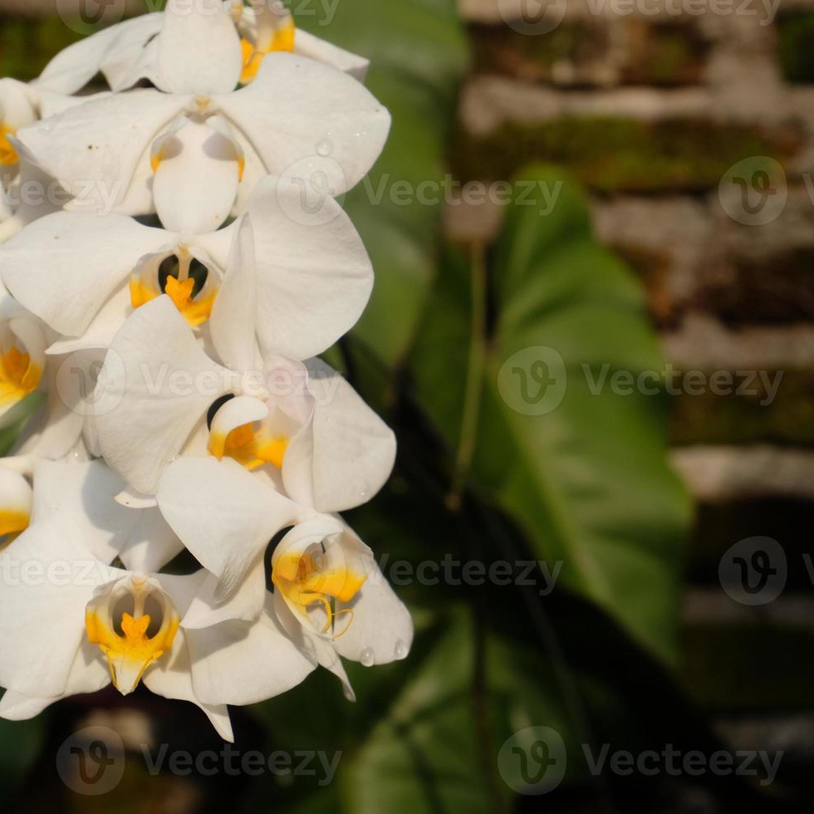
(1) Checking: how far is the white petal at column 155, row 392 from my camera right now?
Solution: About 27.4 cm.
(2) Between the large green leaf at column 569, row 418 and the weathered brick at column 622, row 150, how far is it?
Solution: About 14.9 cm.
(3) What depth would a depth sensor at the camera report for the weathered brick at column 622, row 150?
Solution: About 58.3 cm.
